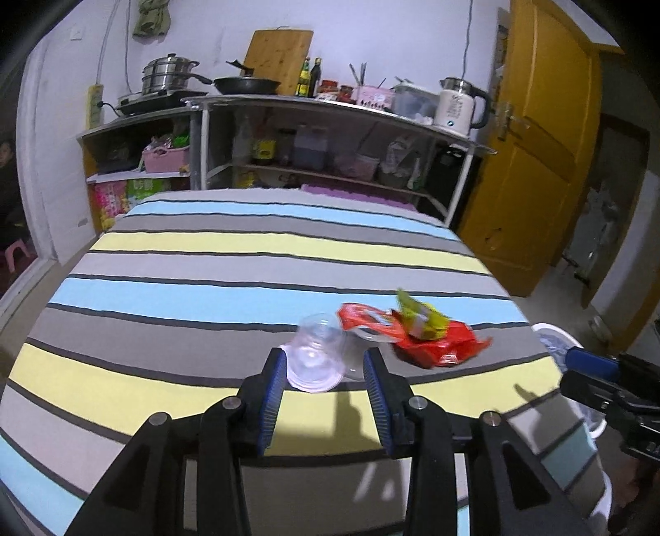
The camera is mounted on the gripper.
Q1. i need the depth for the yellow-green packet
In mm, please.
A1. 189 mm

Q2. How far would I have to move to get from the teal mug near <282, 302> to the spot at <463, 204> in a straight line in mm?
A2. I can't tell, because I don't see any teal mug.

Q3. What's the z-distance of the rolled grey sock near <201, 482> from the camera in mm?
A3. I can't see the rolled grey sock here.

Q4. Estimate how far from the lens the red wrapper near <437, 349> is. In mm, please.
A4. 182 mm

